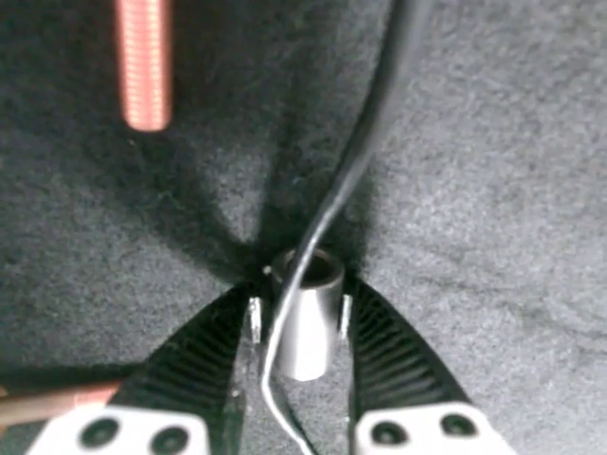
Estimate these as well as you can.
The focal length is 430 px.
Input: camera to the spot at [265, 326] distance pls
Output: 4.7 in or so.
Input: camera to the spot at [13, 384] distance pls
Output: 6.5 in or so.
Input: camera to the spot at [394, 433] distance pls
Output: 3.0 in or so.
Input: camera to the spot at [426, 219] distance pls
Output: 4.3 in or so.
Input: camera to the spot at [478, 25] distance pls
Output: 3.2 in or so.
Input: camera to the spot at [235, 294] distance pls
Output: 4.5 in or so.
